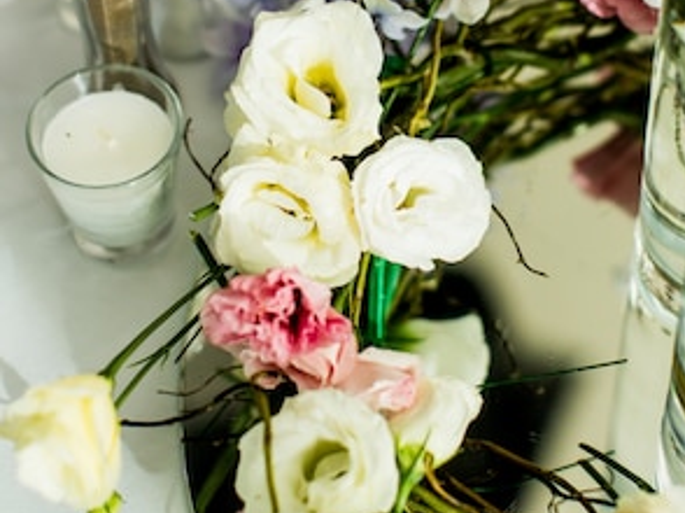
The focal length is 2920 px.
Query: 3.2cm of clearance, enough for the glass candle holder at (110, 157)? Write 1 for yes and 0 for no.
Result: 0
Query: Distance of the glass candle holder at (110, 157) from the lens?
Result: 107.9cm
